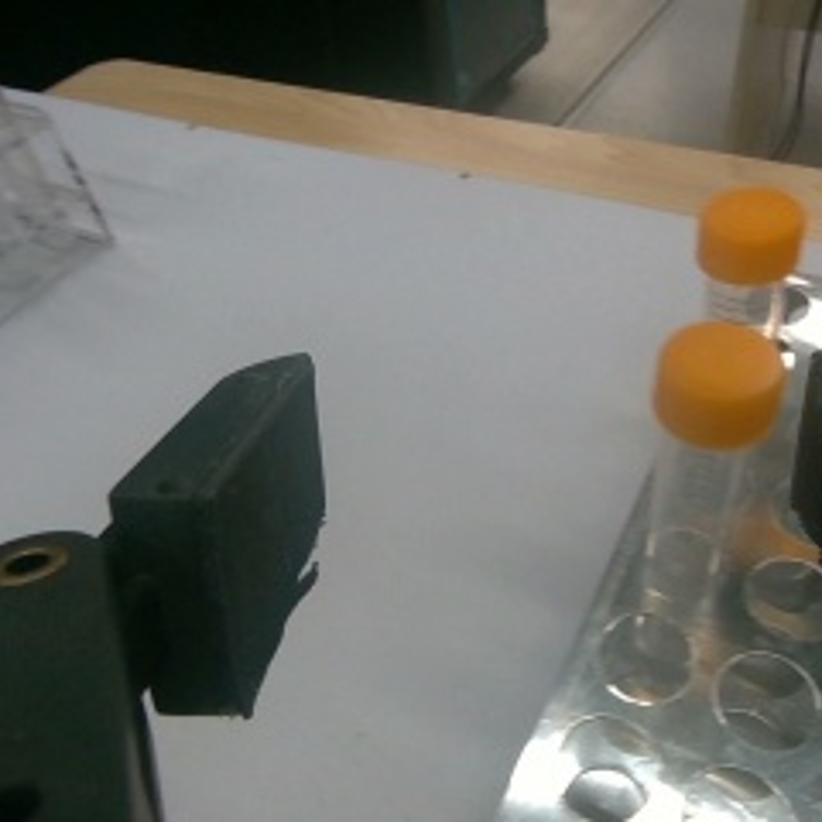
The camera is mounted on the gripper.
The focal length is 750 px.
**Question:** The cap seen at x=720, y=368 — how wide is it in reality? Round it.
**Answer:** About 0.02 metres.

